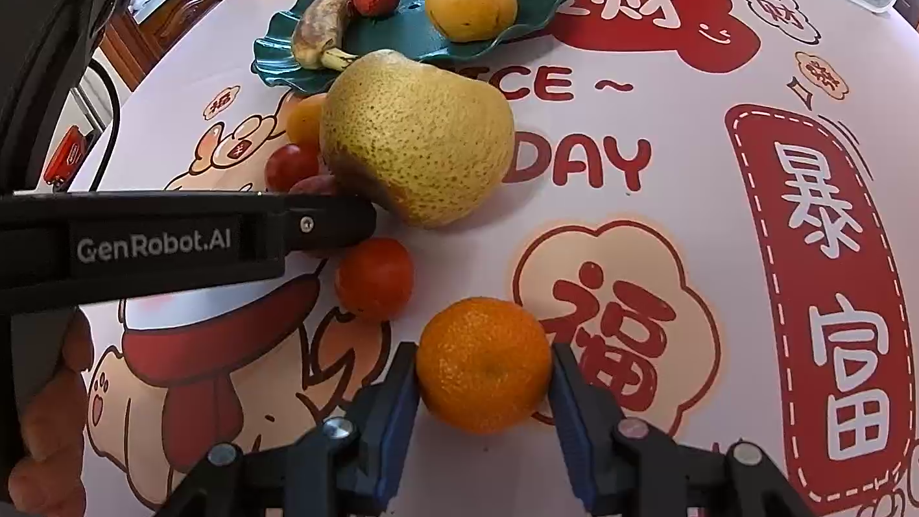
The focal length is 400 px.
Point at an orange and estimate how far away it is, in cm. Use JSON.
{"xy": [483, 354], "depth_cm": 9.8}
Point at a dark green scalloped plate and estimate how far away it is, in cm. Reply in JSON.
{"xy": [408, 32], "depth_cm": 23.7}
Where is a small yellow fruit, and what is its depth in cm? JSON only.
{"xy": [469, 0], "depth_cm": 18.8}
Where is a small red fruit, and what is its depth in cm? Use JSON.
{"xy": [375, 0], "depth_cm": 23.5}
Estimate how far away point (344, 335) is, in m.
0.145
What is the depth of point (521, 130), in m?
0.186
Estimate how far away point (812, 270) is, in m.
0.129
